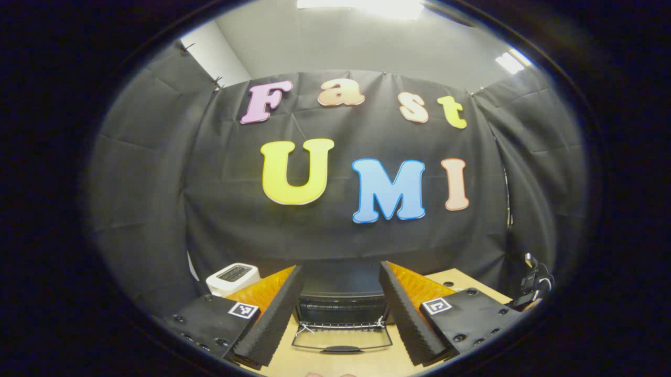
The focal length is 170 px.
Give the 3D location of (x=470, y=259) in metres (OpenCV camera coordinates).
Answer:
(0.841, 0.486, 0.708)

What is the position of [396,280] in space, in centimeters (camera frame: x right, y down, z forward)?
(4.6, 7.7, 10.6)

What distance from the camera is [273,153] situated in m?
0.76

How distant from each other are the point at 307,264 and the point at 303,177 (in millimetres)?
475

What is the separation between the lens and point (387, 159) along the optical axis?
763 millimetres

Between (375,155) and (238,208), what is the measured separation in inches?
28.84

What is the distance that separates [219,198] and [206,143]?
40.4 centimetres

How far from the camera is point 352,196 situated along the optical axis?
2.463 ft

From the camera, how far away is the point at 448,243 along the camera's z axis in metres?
0.72

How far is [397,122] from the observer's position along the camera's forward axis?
0.77m

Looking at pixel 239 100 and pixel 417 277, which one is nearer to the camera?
pixel 417 277

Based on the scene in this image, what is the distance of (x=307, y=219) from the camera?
0.74 metres

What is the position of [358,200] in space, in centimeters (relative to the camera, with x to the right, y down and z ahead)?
(10.0, 4.5, 75.0)

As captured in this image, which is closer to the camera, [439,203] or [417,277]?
[417,277]

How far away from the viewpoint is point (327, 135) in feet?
2.54

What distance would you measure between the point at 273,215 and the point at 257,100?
790mm

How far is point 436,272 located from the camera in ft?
2.36

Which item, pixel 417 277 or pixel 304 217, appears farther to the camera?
pixel 304 217

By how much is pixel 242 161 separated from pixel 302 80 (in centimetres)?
66.2

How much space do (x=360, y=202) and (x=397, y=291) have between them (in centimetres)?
66.2

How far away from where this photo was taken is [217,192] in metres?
0.73
